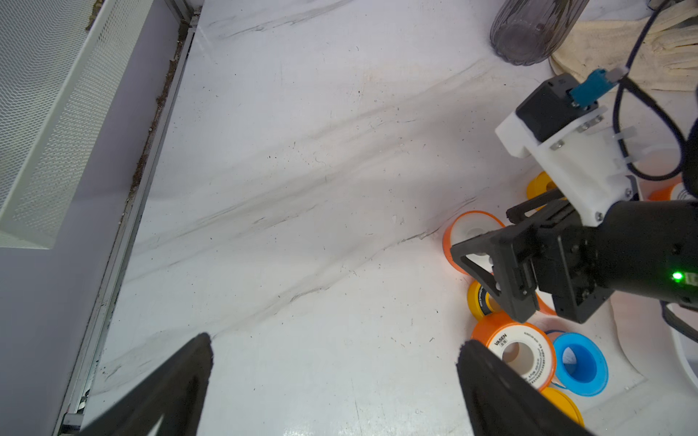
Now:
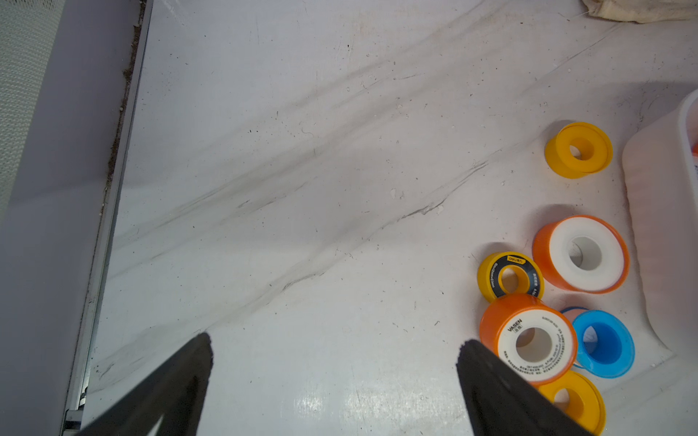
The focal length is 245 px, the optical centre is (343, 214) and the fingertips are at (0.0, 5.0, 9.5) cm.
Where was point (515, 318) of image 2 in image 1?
[501, 332]
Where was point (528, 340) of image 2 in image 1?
[513, 357]
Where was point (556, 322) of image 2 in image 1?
[536, 337]
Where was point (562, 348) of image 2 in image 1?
[542, 362]
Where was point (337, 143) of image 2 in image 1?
[346, 172]
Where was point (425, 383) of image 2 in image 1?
[420, 397]
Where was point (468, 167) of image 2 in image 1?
[460, 200]
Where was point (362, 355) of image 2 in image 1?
[361, 367]
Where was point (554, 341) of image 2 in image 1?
[536, 355]
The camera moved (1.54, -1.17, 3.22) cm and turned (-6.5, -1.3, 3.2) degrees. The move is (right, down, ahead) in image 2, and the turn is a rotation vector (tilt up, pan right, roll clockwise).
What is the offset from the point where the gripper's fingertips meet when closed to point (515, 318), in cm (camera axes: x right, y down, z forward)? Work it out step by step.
In image 1: (501, 332)
Lens distortion: small
With the camera's turn undone = (501, 332) rotated by (6.5, 1.3, -3.2) degrees = (507, 292)
Disparity in y = 292 - 318 = -26 px
Pixels from centre = 292 - 214 = 78 px
Depth = (focal length * move down - pixels from centre * move ahead) / disparity = (245 * (-1.17) - 78 * 3.22) / (-26) = (-286.65 - 251.16) / (-26) = -537.81 / (-26) = 20.7 cm
Right of the camera: about 14.6 cm
Down from the camera: about 8.2 cm
Offset = (right, down, depth) - fingertips = (14.6, 8.2, 20.7) - (0.0, 5.0, 9.5) = (14.6, 3.2, 11.2) cm
Is that point where the fingertips would close? no
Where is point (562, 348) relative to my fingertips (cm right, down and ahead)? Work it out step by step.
In image 1: (542, 362)
Lens distortion: small
With the camera's turn undone = (542, 362) rotated by (6.5, 1.3, -3.2) degrees = (547, 318)
Disparity in y = 318 - 348 = -30 px
Pixels from centre = 318 - 214 = 104 px
Depth = (focal length * move down - pixels from centre * move ahead) / disparity = (245 * (-1.17) - 104 * 3.22) / (-30) = (-286.65 - 334.88) / (-30) = -621.53 / (-30) = 20.7 cm
Right of the camera: about 18.5 cm
Down from the camera: about 10.6 cm
Offset = (right, down, depth) - fingertips = (18.5, 10.6, 20.7) - (0.0, 5.0, 9.5) = (18.5, 5.6, 11.2) cm
Is that point where the fingertips would close? no
